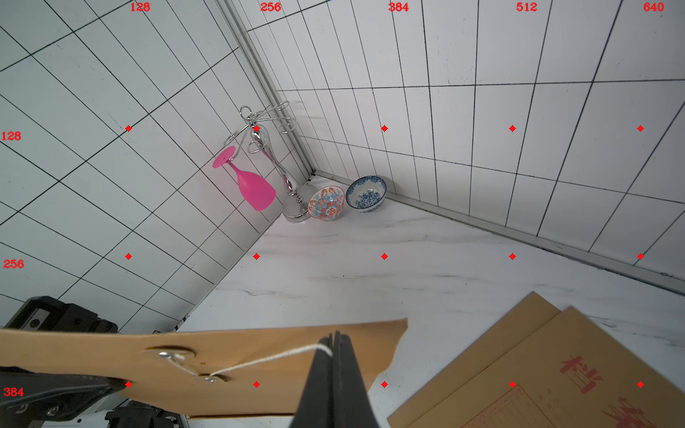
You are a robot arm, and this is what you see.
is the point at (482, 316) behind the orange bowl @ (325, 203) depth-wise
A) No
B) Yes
A)

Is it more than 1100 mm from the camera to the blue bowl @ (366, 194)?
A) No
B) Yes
A)

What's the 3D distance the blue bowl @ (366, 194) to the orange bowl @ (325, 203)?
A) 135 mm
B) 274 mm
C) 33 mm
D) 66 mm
A)

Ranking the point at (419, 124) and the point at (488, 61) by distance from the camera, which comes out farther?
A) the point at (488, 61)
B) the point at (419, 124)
B)

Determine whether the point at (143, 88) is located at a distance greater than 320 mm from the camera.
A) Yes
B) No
A)

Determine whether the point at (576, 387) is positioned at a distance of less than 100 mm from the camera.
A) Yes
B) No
B)

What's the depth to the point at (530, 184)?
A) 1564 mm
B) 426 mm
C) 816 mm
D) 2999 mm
B)

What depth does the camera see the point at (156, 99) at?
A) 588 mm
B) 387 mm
A)

